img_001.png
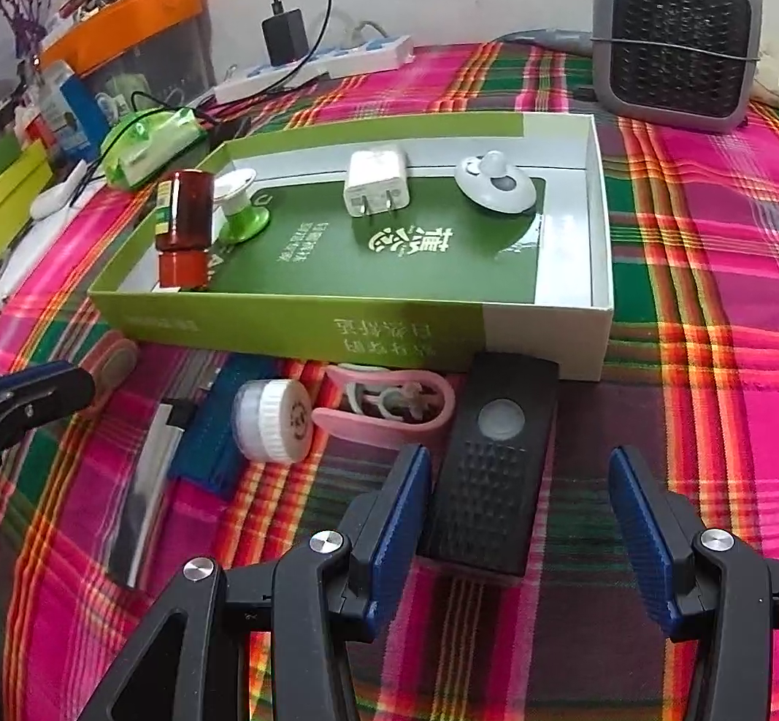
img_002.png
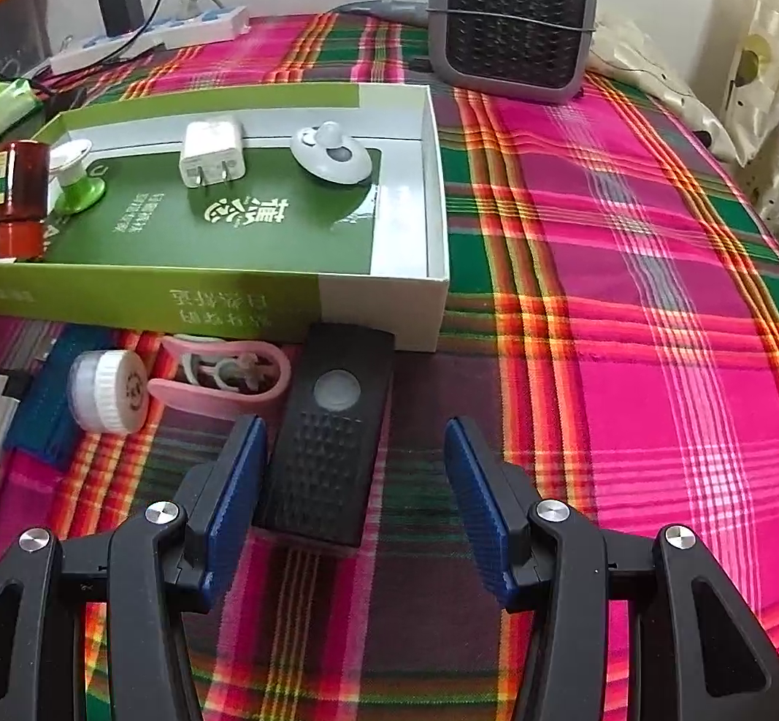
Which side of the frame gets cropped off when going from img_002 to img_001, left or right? right
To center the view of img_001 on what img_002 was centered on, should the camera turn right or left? right
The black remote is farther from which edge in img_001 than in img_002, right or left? left
